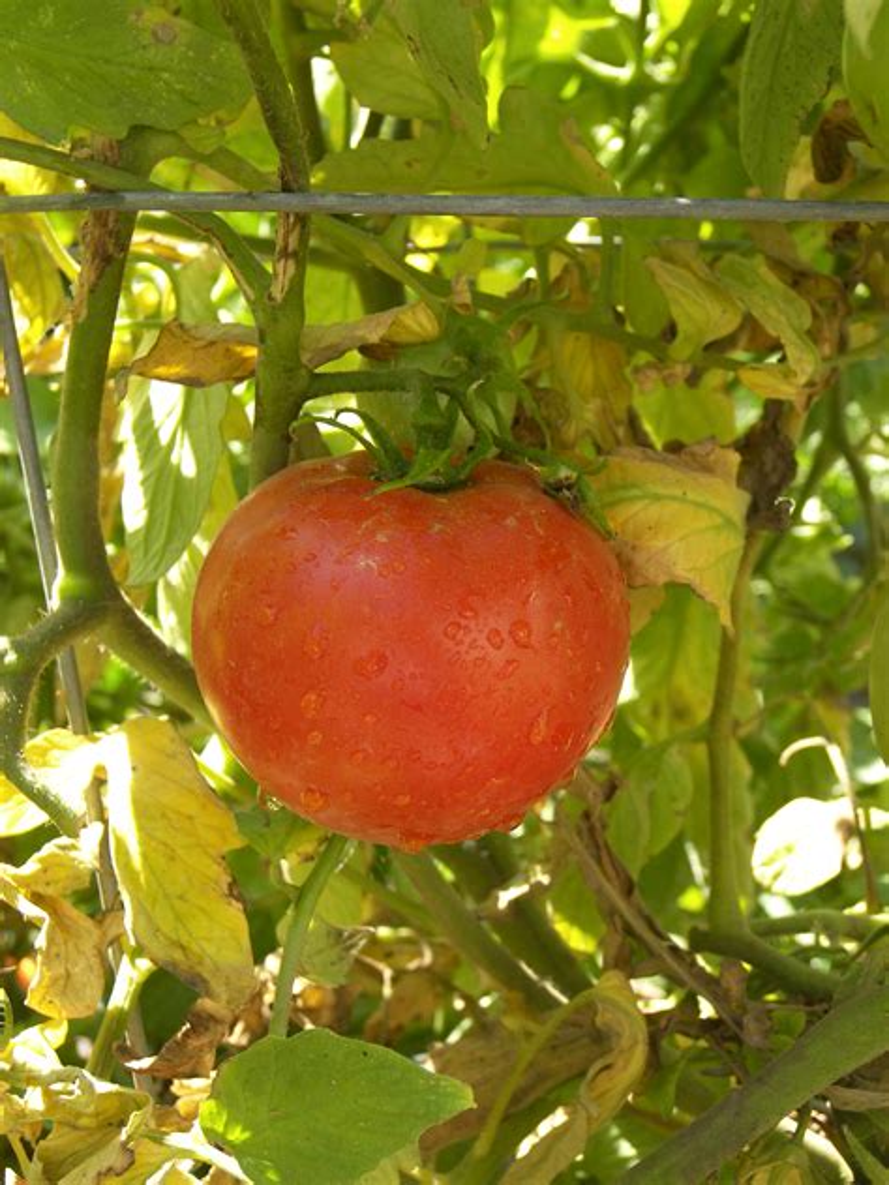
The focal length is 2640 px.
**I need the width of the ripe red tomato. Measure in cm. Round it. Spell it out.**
Eight centimetres

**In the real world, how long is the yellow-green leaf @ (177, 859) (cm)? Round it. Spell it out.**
Six centimetres

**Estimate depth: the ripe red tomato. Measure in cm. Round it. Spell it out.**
Forty-seven centimetres

